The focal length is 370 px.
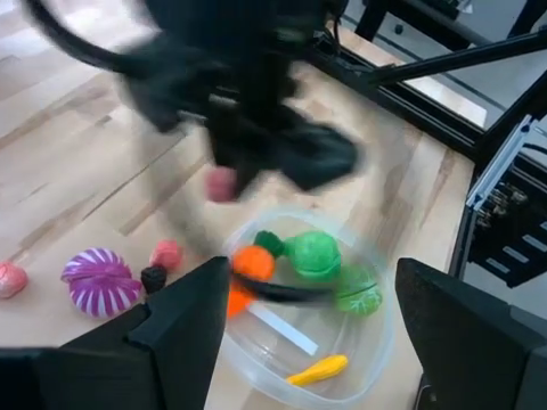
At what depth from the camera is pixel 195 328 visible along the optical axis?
0.250 ft

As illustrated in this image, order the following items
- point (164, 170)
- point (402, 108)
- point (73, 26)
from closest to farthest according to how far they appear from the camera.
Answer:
1. point (164, 170)
2. point (73, 26)
3. point (402, 108)

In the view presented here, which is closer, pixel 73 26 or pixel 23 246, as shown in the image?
pixel 23 246

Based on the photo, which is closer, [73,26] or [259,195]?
[259,195]

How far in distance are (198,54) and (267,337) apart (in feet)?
0.832

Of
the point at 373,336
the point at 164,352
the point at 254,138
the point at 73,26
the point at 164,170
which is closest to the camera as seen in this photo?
the point at 164,352

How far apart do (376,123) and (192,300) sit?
0.560 metres

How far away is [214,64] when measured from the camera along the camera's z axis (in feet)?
0.639

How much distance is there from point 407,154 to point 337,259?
27.8 cm

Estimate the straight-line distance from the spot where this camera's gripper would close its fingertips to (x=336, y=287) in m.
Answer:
0.257

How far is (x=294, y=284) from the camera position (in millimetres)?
378

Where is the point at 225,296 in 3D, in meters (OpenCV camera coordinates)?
(-0.013, 0.025, 0.100)

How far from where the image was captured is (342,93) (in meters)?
0.606

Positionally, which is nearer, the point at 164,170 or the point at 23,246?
the point at 23,246

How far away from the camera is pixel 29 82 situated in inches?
17.34

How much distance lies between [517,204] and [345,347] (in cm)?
44.0

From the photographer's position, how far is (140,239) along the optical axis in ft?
1.202

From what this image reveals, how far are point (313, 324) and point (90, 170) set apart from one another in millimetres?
283

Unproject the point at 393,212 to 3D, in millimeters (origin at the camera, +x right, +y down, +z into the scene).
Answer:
(158, 10, 481)

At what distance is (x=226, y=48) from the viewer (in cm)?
20.3

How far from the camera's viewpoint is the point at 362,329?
0.372 m

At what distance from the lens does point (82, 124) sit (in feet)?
1.400

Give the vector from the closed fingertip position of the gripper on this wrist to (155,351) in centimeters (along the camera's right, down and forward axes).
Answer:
(-3.1, 0.3, -5.0)

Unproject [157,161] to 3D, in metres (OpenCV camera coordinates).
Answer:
(-0.133, -0.050, 0.426)

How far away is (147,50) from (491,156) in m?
0.550

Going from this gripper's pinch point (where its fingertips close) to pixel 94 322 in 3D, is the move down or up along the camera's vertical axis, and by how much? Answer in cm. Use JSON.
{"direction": "down", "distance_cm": 8.0}

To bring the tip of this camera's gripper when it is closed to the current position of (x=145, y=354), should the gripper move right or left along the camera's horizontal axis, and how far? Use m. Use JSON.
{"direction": "left", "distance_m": 0.032}
